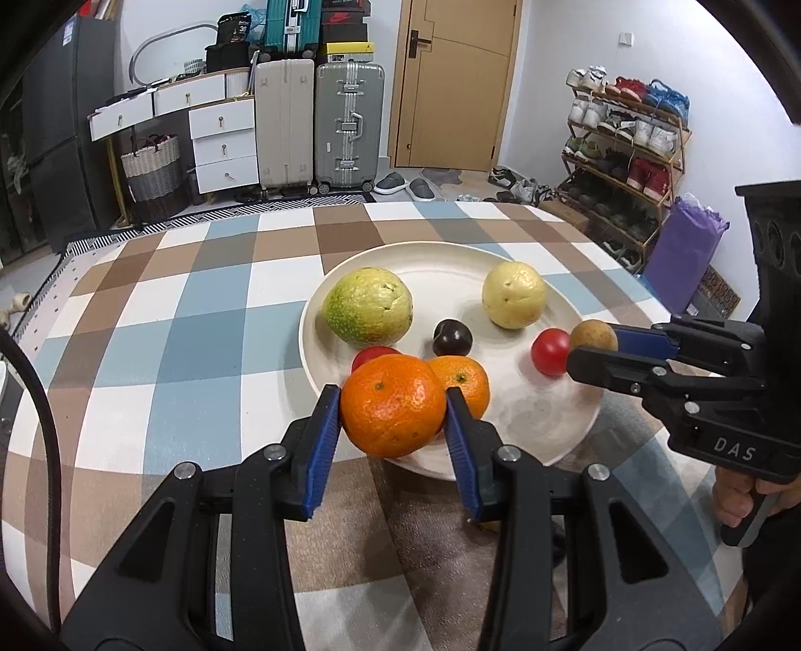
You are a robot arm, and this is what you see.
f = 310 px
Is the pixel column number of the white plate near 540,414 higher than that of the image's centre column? Yes
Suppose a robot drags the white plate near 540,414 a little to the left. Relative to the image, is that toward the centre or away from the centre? Toward the centre
